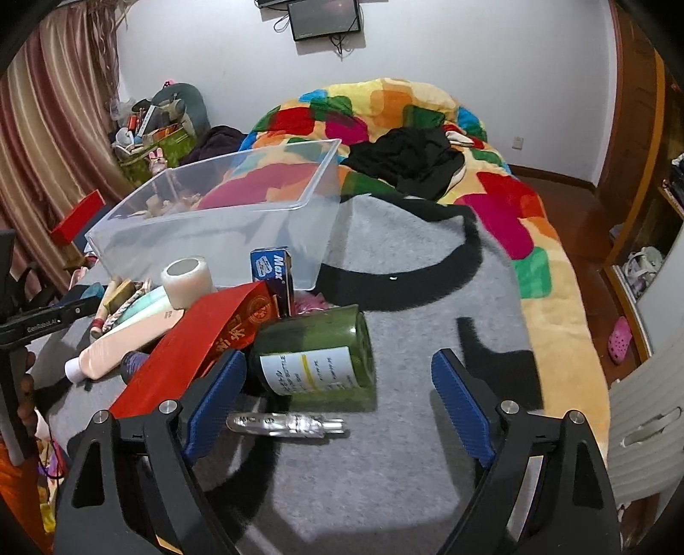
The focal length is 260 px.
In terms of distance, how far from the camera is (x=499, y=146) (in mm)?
1411

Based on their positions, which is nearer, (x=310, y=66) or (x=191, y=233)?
(x=191, y=233)

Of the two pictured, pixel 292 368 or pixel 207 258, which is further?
pixel 207 258

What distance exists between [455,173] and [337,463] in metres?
0.595

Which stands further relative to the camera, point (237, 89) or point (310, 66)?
point (237, 89)

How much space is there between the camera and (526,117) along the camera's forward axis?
1.176 meters

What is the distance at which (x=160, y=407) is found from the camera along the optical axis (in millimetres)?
64

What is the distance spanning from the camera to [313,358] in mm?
110

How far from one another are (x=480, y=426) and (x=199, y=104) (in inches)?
81.10

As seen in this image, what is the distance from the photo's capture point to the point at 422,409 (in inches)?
4.81

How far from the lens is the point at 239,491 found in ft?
0.306

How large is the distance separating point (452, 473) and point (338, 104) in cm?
92.5

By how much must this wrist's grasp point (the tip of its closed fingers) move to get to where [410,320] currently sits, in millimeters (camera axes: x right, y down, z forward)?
(47, -12, 37)

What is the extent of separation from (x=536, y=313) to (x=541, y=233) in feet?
0.563

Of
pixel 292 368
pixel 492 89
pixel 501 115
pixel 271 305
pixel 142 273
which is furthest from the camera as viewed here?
pixel 501 115

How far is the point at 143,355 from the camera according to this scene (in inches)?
5.07

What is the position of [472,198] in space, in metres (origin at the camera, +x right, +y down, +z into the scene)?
(0.269, -0.168, 0.454)

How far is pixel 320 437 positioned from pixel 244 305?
0.078 meters

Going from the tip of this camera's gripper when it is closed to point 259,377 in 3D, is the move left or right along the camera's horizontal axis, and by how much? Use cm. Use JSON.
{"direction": "left", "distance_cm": 3.8}

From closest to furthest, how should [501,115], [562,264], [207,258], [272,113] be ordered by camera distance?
[207,258] → [562,264] → [272,113] → [501,115]

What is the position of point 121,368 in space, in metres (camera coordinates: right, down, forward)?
(-0.138, 0.055, 0.121)

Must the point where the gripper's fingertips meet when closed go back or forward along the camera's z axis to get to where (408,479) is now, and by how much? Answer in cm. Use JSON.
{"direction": "back", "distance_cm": 3.3}

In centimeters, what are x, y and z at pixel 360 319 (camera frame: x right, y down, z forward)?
(1.1, 1.6, 12.0)

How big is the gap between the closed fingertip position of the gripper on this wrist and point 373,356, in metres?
0.030

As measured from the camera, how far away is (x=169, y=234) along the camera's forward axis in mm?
171

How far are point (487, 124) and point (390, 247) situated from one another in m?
1.791

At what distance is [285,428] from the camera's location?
10.9 centimetres
